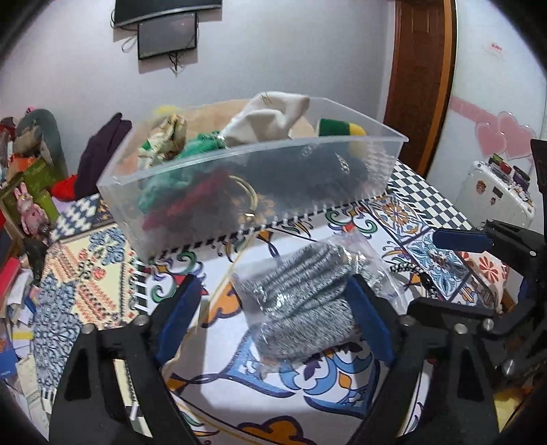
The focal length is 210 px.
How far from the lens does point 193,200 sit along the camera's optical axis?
129 mm

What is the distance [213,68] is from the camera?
1.129m

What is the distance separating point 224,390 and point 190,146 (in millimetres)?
159

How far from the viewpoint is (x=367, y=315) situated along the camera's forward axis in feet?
0.262

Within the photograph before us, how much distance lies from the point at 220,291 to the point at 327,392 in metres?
0.093

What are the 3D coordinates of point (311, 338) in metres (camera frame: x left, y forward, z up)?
(-0.019, 0.090, -0.057)

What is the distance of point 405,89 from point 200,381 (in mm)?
2390

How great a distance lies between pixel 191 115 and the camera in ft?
0.720

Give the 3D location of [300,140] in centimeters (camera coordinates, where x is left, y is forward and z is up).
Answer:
(-1.7, 13.0, 5.2)

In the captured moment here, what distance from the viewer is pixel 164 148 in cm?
14.6

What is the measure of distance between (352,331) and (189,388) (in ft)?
0.312

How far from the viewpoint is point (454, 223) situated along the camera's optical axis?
189 millimetres

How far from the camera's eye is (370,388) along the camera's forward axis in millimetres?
82

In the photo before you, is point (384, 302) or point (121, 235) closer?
point (384, 302)

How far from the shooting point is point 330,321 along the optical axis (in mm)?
93

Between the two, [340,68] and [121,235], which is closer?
[121,235]

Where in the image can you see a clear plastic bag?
(304, 301)

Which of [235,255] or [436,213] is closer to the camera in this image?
[235,255]
